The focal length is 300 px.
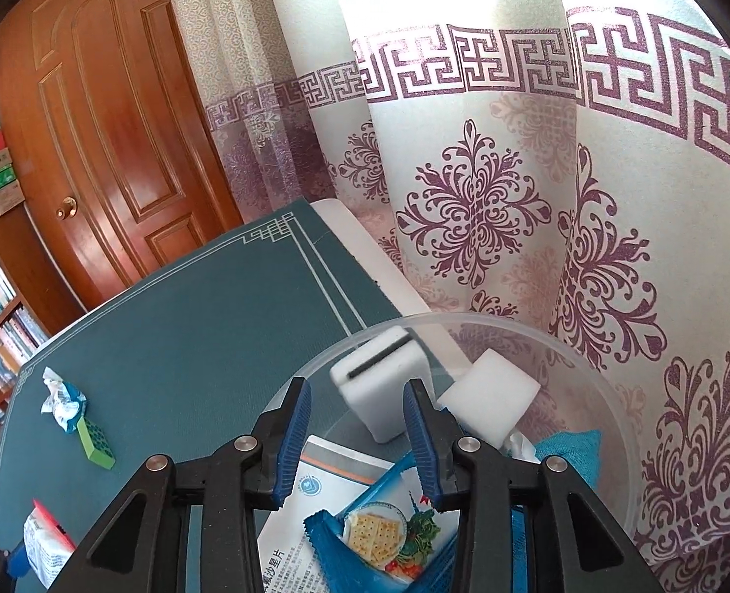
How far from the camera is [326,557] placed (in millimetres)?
87

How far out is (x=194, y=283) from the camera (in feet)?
1.19

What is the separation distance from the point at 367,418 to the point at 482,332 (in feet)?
0.32

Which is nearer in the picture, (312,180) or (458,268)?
(458,268)

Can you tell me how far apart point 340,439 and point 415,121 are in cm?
21.0

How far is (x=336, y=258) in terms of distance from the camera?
0.33 m

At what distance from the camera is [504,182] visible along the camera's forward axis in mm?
209

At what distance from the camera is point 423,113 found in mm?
164

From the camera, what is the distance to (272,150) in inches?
16.69

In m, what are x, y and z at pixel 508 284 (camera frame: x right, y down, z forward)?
(0.139, -0.012, 0.270)

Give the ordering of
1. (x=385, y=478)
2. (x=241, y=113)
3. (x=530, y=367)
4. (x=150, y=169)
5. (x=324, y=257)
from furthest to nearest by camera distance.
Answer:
(x=150, y=169) > (x=241, y=113) > (x=324, y=257) > (x=530, y=367) > (x=385, y=478)

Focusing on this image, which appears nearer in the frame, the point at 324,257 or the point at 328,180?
the point at 324,257

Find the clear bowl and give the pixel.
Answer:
(605, 416)

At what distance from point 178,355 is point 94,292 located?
944 millimetres

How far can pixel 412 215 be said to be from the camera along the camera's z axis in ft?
0.72

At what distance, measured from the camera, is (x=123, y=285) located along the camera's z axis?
2.692 feet

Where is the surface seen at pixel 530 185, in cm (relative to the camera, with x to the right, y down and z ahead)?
(13.0, -8.7, 20.1)

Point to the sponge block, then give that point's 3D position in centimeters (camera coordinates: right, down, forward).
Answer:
(379,397), at (0.8, 5.1, 14.7)

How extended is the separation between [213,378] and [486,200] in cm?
27.5
